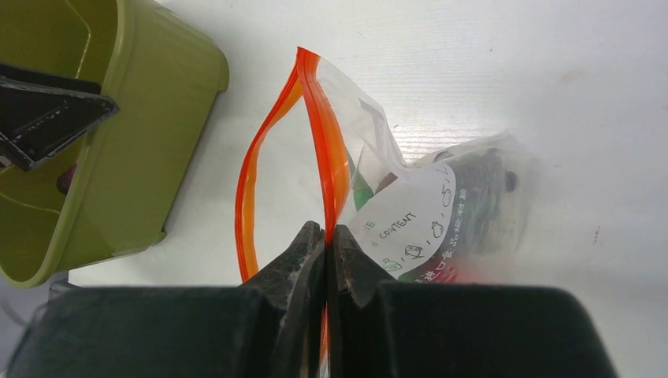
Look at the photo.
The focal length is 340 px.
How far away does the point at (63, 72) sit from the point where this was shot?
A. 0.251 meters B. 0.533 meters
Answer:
B
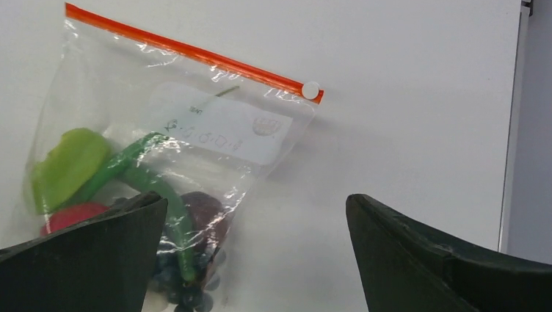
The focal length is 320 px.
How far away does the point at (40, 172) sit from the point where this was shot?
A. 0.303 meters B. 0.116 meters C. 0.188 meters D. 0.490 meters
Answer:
A
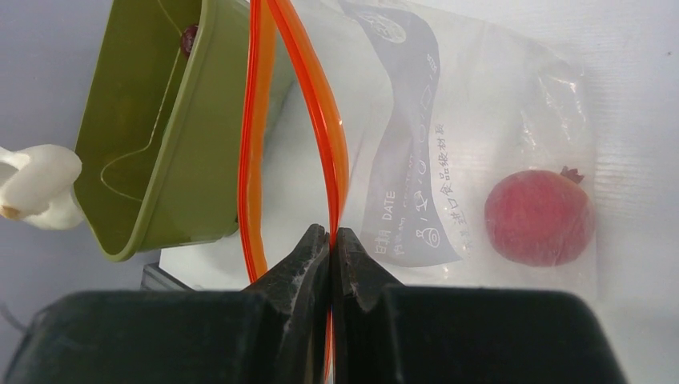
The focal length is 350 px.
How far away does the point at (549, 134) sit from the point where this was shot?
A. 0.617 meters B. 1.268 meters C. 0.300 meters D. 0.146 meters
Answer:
C
